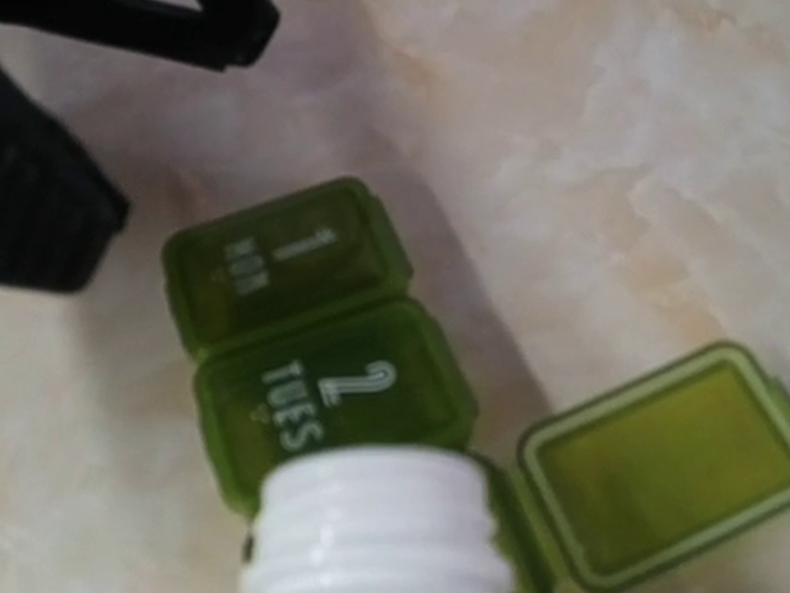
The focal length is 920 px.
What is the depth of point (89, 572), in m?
0.152
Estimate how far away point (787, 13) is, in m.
0.221
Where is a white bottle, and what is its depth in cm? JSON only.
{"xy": [367, 534], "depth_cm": 8.6}
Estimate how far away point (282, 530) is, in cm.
9.1
